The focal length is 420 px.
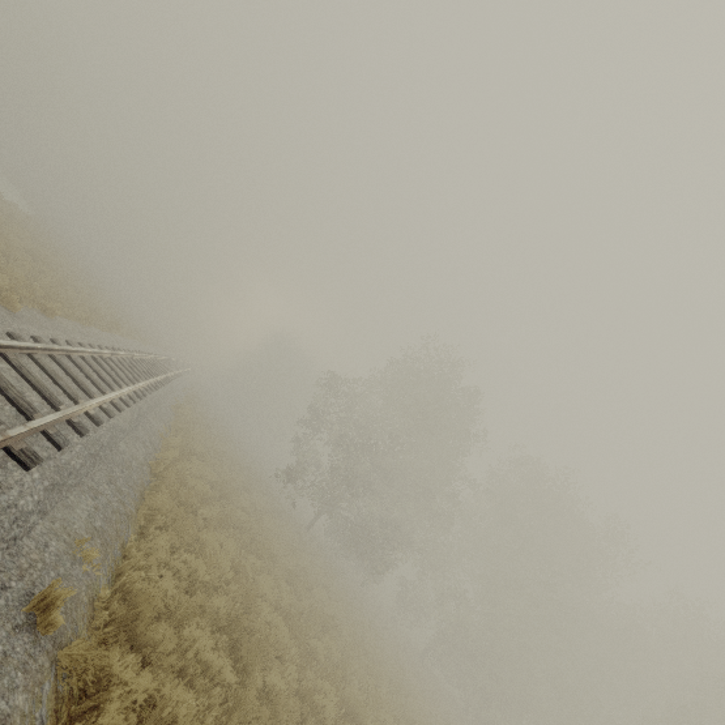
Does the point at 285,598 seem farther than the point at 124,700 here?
Yes

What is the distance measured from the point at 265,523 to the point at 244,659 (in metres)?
13.6

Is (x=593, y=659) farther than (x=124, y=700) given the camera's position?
Yes

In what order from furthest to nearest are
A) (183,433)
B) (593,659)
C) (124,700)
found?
1. (593,659)
2. (183,433)
3. (124,700)

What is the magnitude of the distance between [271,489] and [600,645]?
25.3m

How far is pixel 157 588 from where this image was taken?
6729 mm

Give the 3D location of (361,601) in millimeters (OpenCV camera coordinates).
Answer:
(-179, 15740, 27558)

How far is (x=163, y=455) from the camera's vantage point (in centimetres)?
1198

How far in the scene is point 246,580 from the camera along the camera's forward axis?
1051 cm

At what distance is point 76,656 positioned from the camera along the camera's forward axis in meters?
3.88

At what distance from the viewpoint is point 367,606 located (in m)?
30.8

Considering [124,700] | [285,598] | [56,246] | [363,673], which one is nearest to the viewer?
[124,700]

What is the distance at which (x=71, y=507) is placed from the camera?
5.66m

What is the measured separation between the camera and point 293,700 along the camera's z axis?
24.0 ft

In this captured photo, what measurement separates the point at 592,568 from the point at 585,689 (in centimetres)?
756

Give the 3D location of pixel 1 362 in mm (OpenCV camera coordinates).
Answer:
(-6112, 1, 6795)

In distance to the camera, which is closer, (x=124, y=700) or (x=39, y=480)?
(x=124, y=700)

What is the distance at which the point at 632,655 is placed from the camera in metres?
30.3

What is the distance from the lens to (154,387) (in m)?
18.7

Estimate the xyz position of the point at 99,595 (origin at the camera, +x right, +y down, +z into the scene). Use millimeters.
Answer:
(-3319, 2928, 5120)
